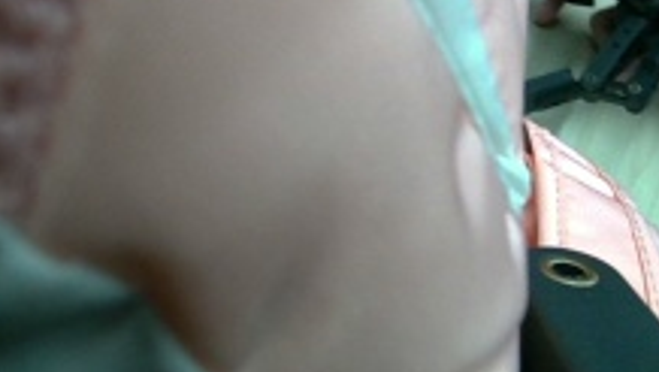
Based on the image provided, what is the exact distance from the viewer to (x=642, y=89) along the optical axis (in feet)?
1.188

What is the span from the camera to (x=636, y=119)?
17.53 inches

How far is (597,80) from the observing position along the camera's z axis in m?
0.369

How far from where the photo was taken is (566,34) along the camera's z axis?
46.5 cm

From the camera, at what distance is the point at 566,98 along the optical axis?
0.380m

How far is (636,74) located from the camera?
36.7 centimetres

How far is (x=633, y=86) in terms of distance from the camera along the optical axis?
0.363 metres

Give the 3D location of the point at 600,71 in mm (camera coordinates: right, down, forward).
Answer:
(144, -63, 370)

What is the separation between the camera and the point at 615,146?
0.424 metres

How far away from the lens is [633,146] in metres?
0.431
